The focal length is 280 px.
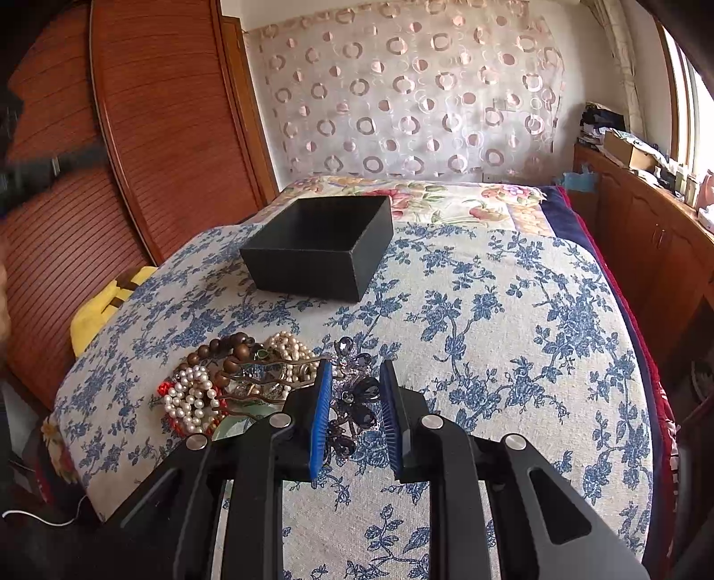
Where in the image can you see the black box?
(321,249)

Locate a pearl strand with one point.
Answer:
(190, 399)

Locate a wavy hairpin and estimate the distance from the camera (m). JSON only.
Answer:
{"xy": [263, 379], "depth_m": 0.197}

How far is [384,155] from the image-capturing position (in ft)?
6.231

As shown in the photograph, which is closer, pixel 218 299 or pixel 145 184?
pixel 218 299

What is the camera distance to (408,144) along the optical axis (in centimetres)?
178.7

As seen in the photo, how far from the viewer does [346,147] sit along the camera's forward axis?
193.4cm

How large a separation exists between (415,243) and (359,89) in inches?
76.49

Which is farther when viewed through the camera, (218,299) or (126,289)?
(126,289)

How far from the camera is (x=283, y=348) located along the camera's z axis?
0.217 m

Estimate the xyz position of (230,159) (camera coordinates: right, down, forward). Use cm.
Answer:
(-60.8, -68.9, 111.7)

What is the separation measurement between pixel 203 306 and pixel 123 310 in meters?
0.205

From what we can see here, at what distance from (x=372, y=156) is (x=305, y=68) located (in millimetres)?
935

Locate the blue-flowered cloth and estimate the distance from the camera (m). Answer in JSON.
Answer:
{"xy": [512, 321], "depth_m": 0.208}

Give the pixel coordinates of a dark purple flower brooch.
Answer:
(354, 401)

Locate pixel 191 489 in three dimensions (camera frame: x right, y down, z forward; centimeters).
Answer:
(-4.0, 4.6, 4.7)

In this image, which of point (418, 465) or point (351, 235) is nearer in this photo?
point (418, 465)

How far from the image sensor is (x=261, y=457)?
6.2 centimetres

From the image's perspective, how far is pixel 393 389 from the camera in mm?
97

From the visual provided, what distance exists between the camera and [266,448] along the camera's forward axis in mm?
66

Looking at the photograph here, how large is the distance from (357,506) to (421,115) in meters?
2.121

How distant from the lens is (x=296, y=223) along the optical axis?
34.7 centimetres
